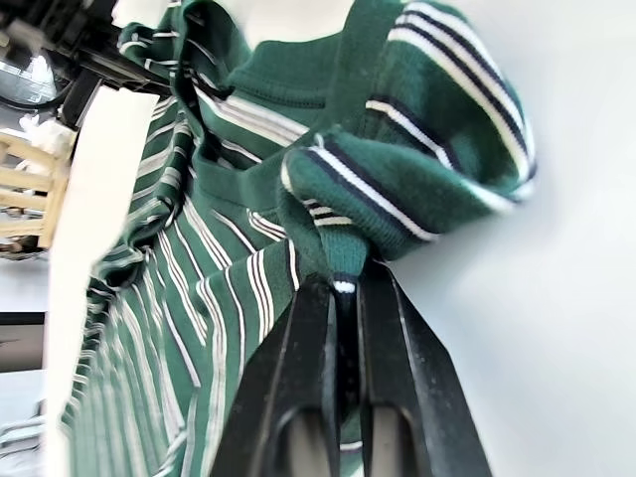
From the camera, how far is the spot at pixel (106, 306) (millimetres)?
312 mm or so.
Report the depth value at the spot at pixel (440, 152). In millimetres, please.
Close to 72 mm.
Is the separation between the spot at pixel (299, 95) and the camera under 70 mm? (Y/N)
N.
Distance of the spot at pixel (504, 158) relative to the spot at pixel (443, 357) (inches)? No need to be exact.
Around 2 in, point to point.
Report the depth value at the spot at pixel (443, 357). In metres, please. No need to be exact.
0.06 m.
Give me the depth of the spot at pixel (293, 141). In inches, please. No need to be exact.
About 5 in from the camera.
